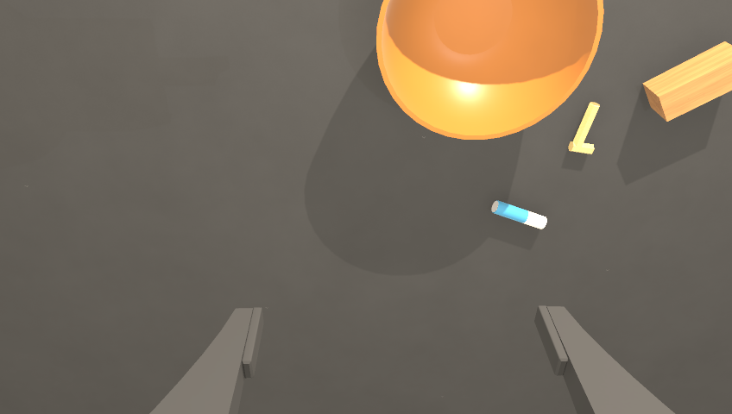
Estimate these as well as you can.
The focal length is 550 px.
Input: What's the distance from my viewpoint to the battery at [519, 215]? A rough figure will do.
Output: Approximately 43 centimeters
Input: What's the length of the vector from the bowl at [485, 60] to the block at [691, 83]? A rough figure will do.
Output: Approximately 13 centimeters
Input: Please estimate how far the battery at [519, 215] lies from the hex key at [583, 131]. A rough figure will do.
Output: Approximately 8 centimeters
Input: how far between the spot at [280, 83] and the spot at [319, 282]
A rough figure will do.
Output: Approximately 18 centimeters
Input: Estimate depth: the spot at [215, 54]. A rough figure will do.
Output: Approximately 36 centimeters
